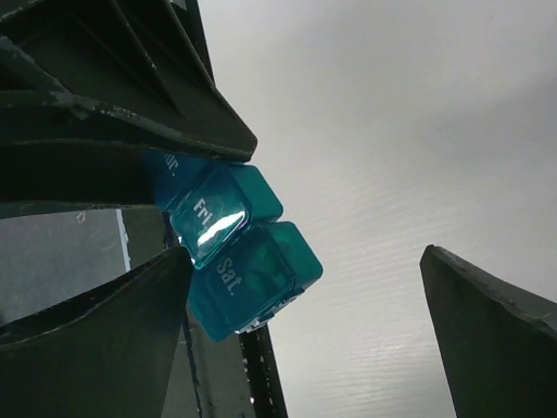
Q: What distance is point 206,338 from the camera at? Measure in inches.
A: Point 206,338 sits about 15.2 inches away.
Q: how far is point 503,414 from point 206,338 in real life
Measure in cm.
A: Roughly 32.8 centimeters in a straight line.
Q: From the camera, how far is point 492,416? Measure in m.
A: 0.092 meters or so.
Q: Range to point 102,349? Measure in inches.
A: Estimated at 3.6 inches.
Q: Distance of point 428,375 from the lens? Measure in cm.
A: Around 27.8 centimeters.
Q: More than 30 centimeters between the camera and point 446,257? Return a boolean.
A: false
